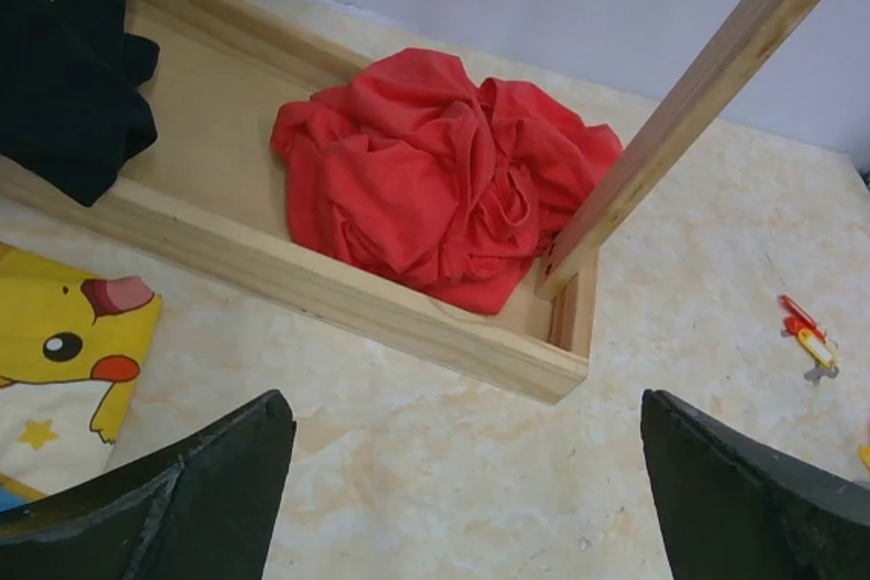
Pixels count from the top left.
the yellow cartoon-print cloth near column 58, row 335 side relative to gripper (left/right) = left
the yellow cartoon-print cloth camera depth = 0.329 m
